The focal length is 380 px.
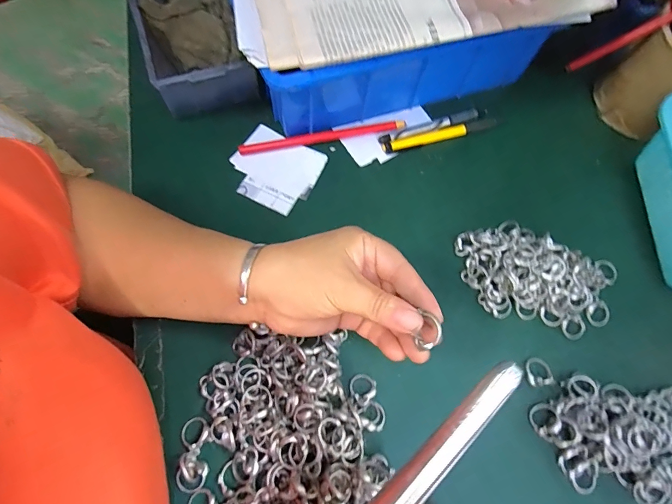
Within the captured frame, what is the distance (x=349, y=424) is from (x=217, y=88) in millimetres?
317

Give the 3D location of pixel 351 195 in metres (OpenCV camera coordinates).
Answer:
(0.014, -0.055, 0.364)

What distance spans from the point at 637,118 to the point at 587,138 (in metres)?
0.045

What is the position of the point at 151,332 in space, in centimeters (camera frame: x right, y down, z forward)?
(-15.1, 6.6, 31.1)

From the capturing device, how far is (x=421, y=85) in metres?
0.370

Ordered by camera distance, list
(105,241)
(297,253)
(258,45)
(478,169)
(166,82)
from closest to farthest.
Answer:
(297,253) → (105,241) → (258,45) → (166,82) → (478,169)

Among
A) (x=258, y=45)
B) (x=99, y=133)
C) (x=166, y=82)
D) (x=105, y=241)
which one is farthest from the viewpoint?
(x=99, y=133)

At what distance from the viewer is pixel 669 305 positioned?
345 mm

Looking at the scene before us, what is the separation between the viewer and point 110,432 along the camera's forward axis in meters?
0.222

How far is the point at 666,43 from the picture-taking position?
339mm

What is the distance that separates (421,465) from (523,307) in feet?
0.658

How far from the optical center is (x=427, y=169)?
1.246 feet

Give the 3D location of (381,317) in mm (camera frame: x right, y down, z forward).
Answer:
(27, 39, 229)

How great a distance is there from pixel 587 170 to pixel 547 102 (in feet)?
0.286

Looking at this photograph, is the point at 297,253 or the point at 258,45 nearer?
the point at 297,253

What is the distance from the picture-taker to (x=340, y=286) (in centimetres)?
22.3

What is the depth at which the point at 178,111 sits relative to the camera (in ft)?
1.221

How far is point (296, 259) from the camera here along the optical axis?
0.232 meters

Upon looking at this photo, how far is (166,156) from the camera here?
37.2cm

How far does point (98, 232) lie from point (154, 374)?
0.117 metres

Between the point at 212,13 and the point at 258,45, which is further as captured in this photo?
the point at 212,13

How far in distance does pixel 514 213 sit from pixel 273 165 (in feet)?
0.777

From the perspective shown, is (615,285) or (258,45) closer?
(258,45)
